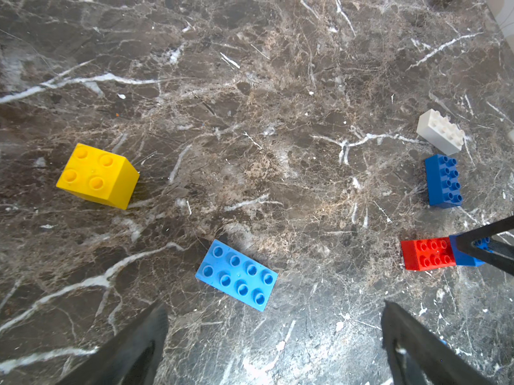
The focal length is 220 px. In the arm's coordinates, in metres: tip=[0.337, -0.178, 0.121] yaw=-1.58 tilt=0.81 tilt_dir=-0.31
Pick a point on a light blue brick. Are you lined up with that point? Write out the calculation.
Light blue brick: at (237, 275)
Spot straight below the gripper: (242, 290)
Error right in the image ≈ -0.004 m
Error up in the image ≈ 0.011 m
Image right, in the arm's axes = (cos(yaw), sin(yaw)) = (cos(-1.58), sin(-1.58)) = (-0.009, -1.000)
Image up, in the arm's axes = (-sin(yaw), cos(yaw)) = (1.000, -0.009)
Move = error right * image right + error up * image up = -0.004 * (-0.009, -1.000) + 0.011 * (1.000, -0.009) = (0.011, 0.004) m
Target = tip + move = (0.337, -0.178) + (0.011, 0.004) = (0.348, -0.174) m
Distance to move = sqrt(0.011^2 + 0.004^2) = 0.012 m
Lined up (within 0.02 m)? 0.012 < 0.02, so yes
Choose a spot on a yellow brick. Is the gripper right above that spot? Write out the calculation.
Yellow brick: at (96, 174)
Spot straight below the gripper: (242, 290)
Error right in the image ≈ -0.109 m
Error up in the image ≈ 0.076 m
Image right, in the arm's axes = (cos(yaw), sin(yaw)) = (cos(-1.58), sin(-1.58)) = (-0.009, -1.000)
Image up, in the arm's axes = (-sin(yaw), cos(yaw)) = (1.000, -0.009)
Move = error right * image right + error up * image up = -0.109 * (-0.009, -1.000) + 0.076 * (1.000, -0.009) = (0.077, 0.108) m
Target = tip + move = (0.337, -0.178) + (0.077, 0.108) = (0.414, -0.070) m
Distance to move = sqrt(0.077^2 + 0.108^2) = 0.133 m
Lined up (within 0.02 m)? 0.133 >= 0.02, so no
